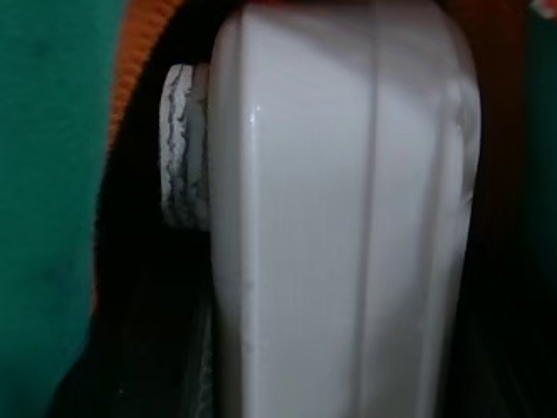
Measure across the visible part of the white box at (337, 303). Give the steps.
Actual size ≈ 2.5 cm
Edge pixels: (217, 303), (455, 303)
Apparent size = 455 - 217 = 238 px
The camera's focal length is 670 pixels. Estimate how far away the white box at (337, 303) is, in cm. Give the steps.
Depth = focal length * actual size / apparent size = 670 * 2.5 / 238 = 7.0 cm
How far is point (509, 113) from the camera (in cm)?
6.8
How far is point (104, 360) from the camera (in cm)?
6.4
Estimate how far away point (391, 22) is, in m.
0.068
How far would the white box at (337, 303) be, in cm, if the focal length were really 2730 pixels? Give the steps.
Depth = focal length * actual size / apparent size = 2730 * 2.5 / 238 = 28.7 cm
